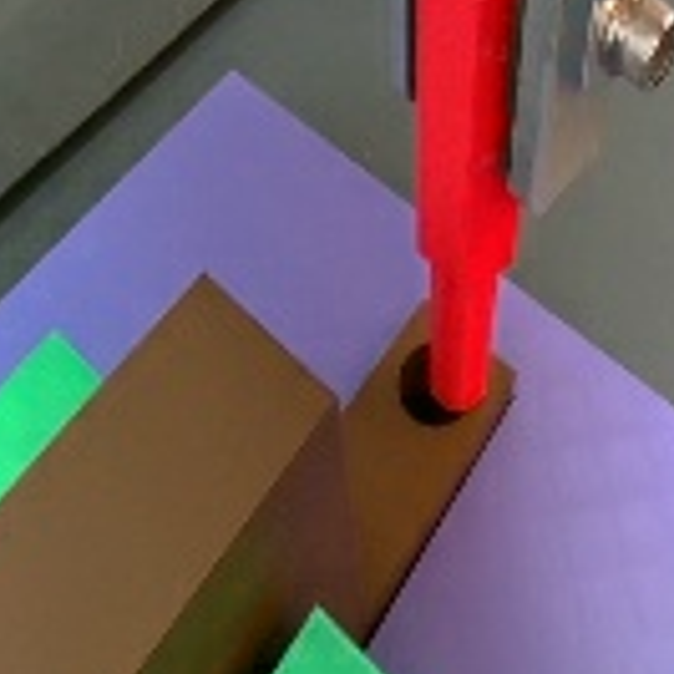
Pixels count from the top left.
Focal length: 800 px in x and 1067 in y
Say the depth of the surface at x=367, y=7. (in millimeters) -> 368 mm from the camera.
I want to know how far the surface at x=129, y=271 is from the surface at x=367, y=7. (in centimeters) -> 17.9 cm
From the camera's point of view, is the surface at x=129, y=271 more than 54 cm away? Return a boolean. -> False
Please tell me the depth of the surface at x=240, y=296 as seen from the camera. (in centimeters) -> About 23.3 cm.
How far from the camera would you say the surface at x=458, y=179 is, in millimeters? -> It's roughly 146 mm from the lens.
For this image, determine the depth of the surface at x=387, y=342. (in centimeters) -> The depth is 22.1 cm.
